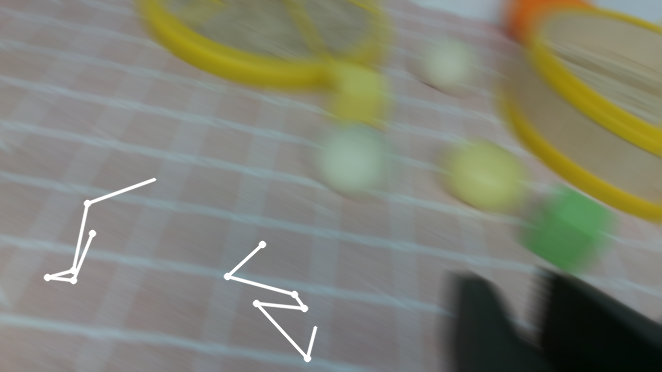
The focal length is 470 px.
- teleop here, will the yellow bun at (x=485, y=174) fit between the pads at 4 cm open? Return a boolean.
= False
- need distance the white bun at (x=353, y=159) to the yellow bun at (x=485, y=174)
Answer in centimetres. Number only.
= 9.1
